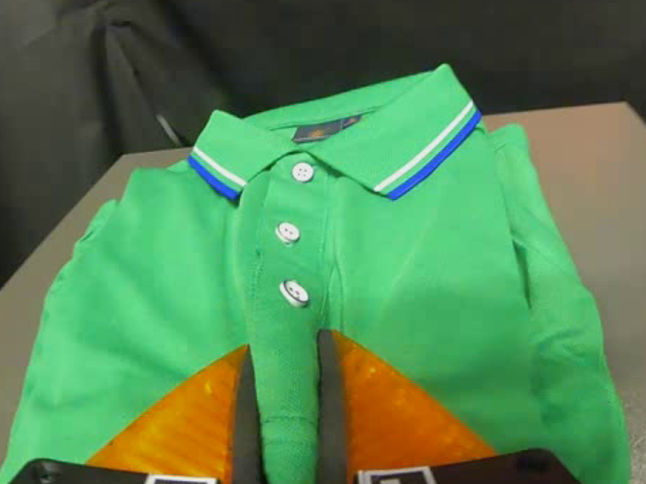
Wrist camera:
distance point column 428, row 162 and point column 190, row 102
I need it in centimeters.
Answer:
87.8 cm
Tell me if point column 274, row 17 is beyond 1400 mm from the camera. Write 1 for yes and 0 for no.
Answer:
0
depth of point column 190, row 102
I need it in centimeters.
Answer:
95.2 cm
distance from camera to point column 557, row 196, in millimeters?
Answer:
229 mm
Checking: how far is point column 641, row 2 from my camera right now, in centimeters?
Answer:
55.3 cm
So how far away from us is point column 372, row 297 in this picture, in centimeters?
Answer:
16.9 cm
